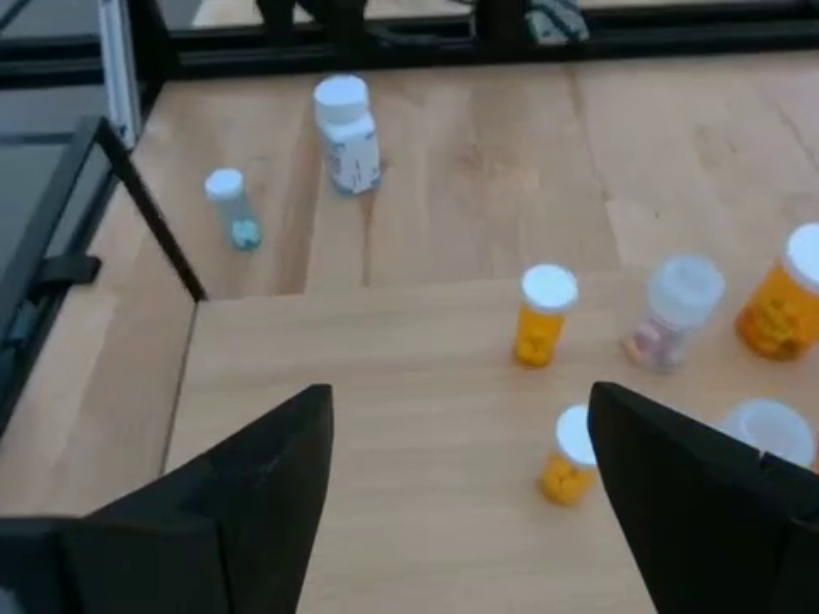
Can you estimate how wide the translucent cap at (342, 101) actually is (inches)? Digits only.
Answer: 1.6
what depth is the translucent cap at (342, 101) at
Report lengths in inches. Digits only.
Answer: 16.0
